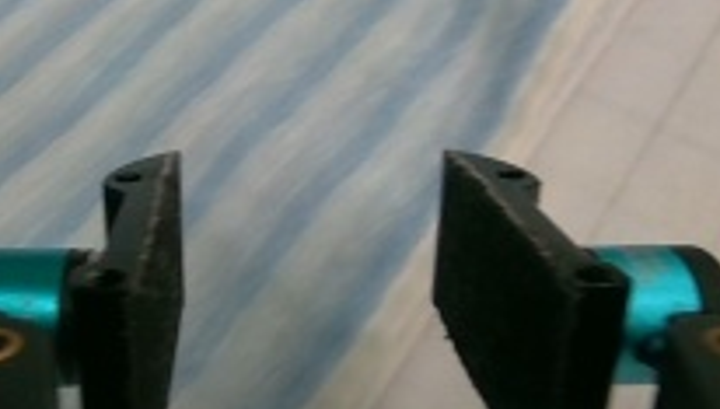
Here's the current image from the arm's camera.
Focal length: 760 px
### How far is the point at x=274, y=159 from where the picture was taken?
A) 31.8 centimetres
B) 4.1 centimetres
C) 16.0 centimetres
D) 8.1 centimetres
C

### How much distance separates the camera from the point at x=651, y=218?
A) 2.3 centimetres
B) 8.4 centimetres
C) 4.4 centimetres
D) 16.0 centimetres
D

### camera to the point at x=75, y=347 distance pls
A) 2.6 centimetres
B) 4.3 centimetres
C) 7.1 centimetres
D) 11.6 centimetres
C

